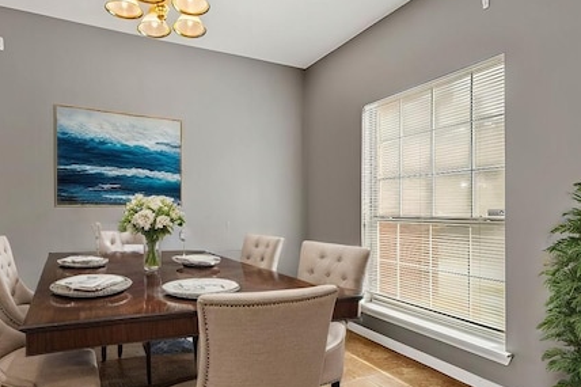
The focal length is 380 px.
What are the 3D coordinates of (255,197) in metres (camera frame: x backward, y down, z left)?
(-4.36, 0.05, 0.42)

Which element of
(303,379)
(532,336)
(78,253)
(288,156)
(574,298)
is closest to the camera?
(303,379)

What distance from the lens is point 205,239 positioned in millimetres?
3993

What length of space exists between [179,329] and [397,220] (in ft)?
8.59

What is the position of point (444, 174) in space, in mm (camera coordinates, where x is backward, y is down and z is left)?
(-3126, -141, -1195)

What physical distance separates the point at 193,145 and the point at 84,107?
43.1 inches

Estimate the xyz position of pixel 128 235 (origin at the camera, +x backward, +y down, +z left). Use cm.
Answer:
(-334, 39, 152)

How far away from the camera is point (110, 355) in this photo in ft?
9.53

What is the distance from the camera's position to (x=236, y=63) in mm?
4302

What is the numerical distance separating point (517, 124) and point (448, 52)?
82 centimetres

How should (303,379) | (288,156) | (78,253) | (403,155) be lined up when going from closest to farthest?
(303,379) → (78,253) → (403,155) → (288,156)

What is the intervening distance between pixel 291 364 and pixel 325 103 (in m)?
3.69

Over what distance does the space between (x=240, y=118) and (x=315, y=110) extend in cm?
89

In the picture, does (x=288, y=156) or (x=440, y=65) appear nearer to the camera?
(x=440, y=65)

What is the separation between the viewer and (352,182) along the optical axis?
3.96m

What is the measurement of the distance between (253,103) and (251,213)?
1.27 meters

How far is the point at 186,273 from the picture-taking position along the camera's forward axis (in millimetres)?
2064

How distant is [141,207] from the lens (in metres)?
2.02

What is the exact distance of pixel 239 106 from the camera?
169 inches

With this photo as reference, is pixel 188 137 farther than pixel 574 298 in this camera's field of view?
Yes

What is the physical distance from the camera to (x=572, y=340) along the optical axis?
1.94 m

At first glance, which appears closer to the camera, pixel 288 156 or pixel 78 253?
pixel 78 253

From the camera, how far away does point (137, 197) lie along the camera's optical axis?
6.82 ft
